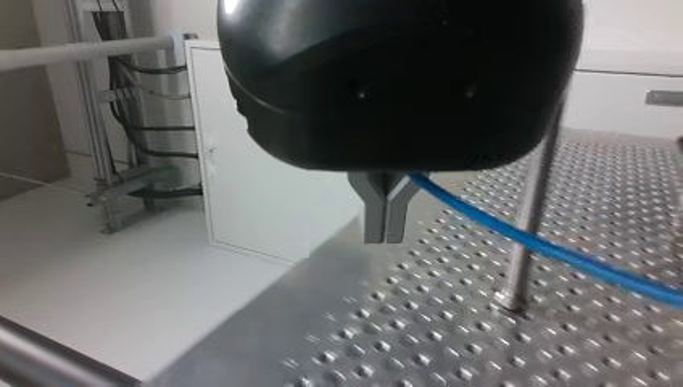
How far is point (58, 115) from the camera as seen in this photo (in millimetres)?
2290

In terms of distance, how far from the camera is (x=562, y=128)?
2.195 feet

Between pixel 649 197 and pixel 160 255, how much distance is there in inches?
62.14

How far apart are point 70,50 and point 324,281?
1.543 meters

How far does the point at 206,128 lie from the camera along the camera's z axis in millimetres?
1594

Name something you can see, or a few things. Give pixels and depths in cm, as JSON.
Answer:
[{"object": "thin upright post", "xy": [529, 218], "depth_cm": 25.2}]

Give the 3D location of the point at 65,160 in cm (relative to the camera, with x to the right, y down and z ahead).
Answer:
(-136.7, -23.5, 238.4)

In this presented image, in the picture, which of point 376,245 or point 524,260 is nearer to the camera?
point 524,260

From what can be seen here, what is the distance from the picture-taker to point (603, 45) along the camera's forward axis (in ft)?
3.663

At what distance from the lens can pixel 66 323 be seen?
4.453ft

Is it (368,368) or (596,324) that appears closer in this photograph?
(368,368)

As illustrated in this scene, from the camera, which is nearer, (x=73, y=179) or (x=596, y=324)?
(x=596, y=324)

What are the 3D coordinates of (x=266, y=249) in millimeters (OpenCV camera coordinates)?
(-273, 137, 1660)

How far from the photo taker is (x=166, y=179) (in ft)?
6.616

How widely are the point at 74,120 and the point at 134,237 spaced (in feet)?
2.634

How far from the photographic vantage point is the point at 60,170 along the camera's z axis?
7.784 feet

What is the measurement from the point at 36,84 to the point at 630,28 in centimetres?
230.3

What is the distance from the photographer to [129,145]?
1.911 metres
